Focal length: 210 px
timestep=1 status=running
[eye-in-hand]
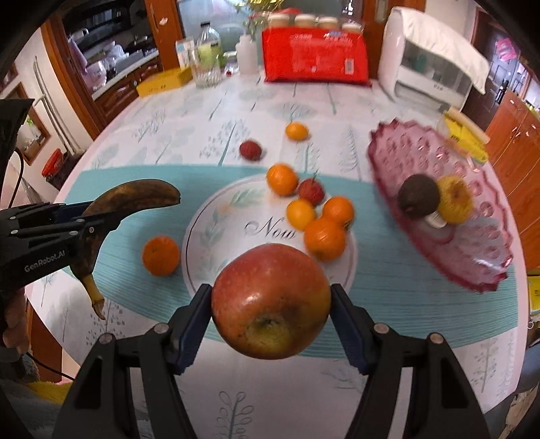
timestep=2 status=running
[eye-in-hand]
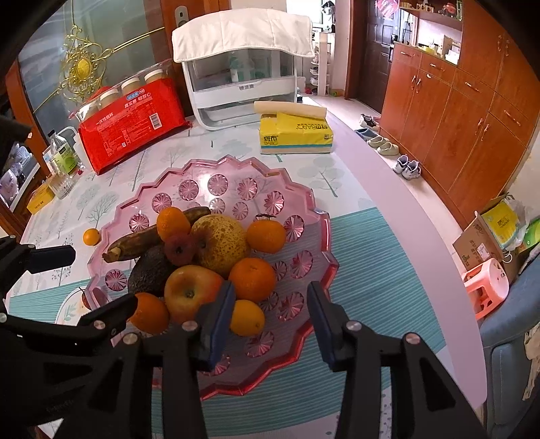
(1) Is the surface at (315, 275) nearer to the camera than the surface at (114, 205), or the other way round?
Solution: the surface at (315, 275)
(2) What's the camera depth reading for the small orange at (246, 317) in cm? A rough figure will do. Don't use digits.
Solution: sixteen centimetres
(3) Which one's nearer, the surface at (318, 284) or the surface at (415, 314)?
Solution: the surface at (318, 284)
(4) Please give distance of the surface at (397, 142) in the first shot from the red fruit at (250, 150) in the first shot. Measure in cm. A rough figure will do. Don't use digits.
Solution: twenty-two centimetres
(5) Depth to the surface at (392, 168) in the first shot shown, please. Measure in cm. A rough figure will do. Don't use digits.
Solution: twenty-four centimetres
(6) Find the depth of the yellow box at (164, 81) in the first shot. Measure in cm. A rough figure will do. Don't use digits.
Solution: forty-five centimetres
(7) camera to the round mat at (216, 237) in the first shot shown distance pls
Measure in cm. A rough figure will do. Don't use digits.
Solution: twenty-four centimetres
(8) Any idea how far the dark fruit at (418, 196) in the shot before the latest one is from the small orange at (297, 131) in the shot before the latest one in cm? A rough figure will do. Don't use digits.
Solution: twenty centimetres
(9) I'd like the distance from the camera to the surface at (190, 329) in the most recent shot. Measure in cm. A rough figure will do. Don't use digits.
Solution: eight centimetres
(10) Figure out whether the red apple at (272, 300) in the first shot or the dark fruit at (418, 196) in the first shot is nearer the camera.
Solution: the red apple
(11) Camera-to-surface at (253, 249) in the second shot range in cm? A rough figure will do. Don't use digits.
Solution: twenty-two centimetres
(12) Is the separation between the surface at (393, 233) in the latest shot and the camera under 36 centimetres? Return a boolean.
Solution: true
